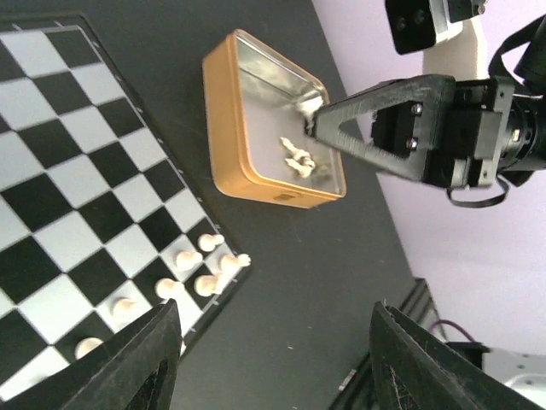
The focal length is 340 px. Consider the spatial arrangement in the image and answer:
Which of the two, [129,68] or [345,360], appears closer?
[129,68]

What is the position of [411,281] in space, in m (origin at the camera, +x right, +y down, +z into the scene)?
(0.282, 0.153, 0.684)

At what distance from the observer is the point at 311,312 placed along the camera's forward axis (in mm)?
423

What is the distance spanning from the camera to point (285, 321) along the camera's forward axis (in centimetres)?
38.4

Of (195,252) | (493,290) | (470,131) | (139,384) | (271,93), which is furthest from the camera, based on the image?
(493,290)

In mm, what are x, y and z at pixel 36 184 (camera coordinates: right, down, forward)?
(-160, -16, 222)

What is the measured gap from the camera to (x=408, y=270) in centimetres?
68.8

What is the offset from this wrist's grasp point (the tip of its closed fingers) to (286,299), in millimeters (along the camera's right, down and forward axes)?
(13, 75, 298)

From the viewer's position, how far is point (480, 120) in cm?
18.5

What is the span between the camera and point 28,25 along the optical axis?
24.7 centimetres

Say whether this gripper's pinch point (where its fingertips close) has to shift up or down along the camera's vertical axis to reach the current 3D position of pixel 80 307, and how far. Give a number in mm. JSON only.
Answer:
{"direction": "down", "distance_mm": 34}

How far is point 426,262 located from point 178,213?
607 mm

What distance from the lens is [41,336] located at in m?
0.202

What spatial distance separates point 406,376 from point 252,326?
0.294 m

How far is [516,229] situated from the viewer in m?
0.615

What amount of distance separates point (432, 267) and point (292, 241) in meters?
0.440

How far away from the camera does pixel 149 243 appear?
27.1 centimetres

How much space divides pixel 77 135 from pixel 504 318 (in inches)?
30.86

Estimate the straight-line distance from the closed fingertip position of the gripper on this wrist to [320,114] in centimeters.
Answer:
13.8

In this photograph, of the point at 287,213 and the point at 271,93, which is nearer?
the point at 287,213

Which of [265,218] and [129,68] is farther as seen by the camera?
[265,218]

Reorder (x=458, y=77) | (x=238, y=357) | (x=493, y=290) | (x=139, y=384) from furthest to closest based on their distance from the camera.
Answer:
1. (x=493, y=290)
2. (x=238, y=357)
3. (x=458, y=77)
4. (x=139, y=384)

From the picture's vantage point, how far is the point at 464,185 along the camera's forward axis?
0.200 m

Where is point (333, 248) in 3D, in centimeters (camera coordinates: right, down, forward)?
(8.9, 6.1, 50.2)

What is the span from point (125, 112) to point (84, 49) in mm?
59

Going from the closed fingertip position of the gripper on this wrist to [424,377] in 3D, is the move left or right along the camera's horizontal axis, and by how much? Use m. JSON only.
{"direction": "right", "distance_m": 0.027}

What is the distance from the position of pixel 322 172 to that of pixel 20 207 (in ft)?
1.191
